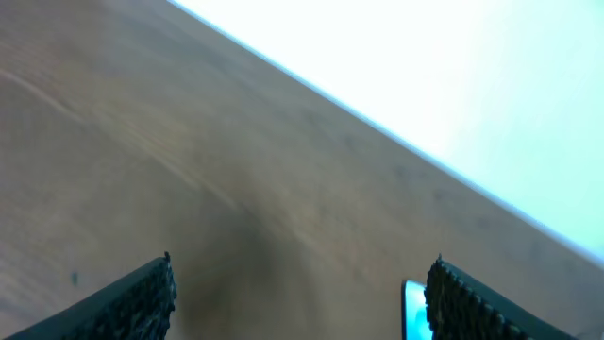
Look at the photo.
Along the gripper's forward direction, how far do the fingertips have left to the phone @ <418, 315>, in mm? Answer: 202 millimetres
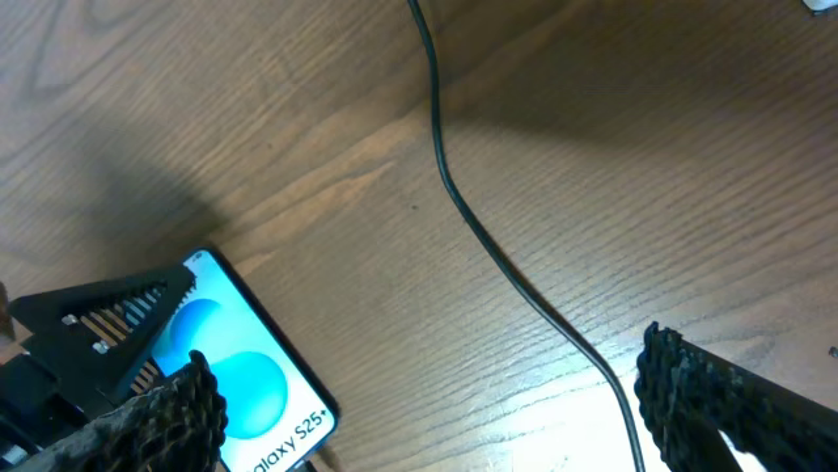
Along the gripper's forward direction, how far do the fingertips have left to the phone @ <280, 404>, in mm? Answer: 137 millimetres
